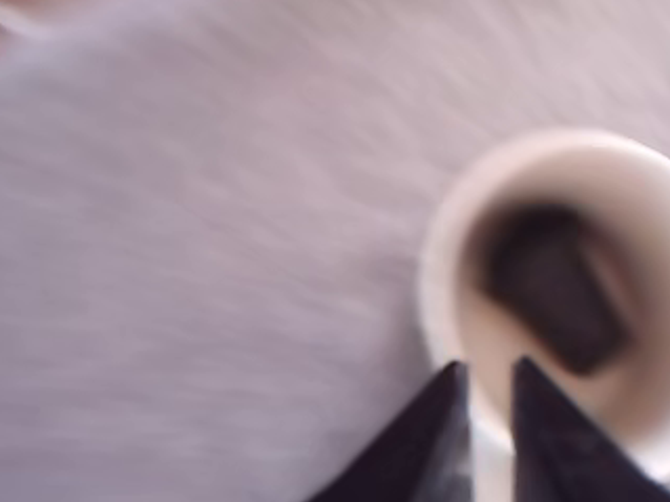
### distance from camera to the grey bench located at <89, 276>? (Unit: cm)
About 28.4 centimetres.

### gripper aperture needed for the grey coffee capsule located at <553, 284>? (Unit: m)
Around 0.031 metres, I'd say.

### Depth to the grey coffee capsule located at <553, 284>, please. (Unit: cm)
About 30.3 centimetres.

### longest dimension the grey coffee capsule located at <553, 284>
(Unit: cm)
Looks like 5.5 centimetres.

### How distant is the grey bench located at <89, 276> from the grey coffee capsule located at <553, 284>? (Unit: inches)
Looks like 5.6 inches.

